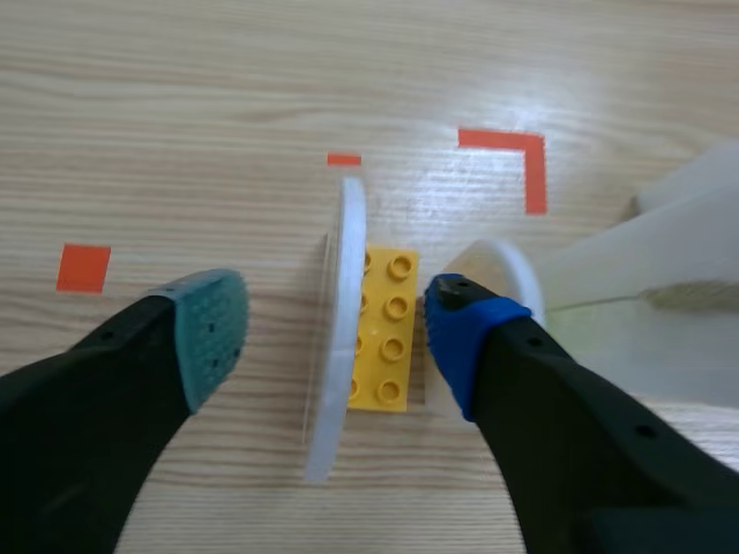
the leaf card at x=344, y=231 depth (from camera): 116 mm
the point at x=196, y=534 depth estimate: 184 mm
the point at x=666, y=36 or the point at x=688, y=262 nearer camera: the point at x=688, y=262
farther object (the point at x=589, y=453 | the point at x=619, y=169): the point at x=619, y=169
distance the leaf card at x=344, y=231 to the point at x=589, y=453: 73 mm
